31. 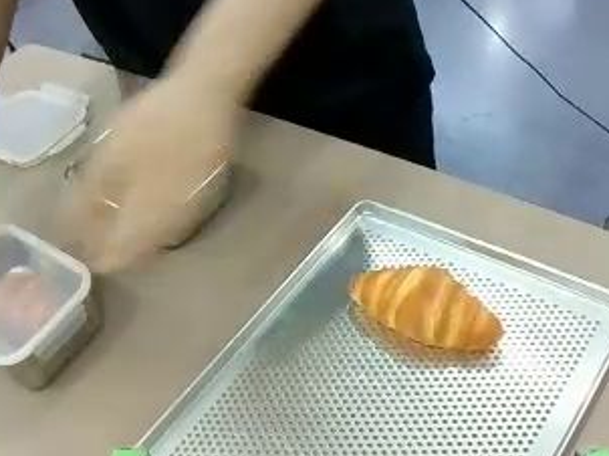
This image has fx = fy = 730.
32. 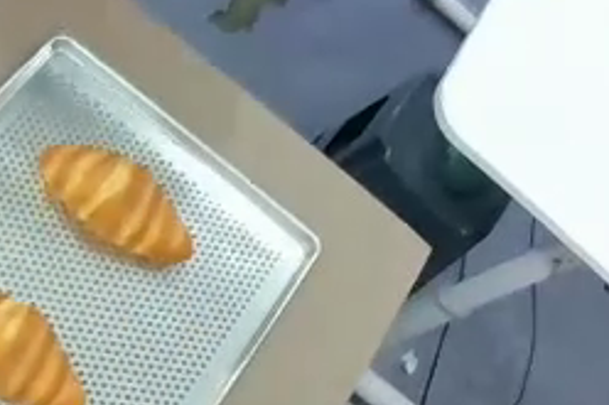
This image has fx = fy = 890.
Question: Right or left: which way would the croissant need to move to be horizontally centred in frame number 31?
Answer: left

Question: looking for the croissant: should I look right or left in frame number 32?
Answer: left

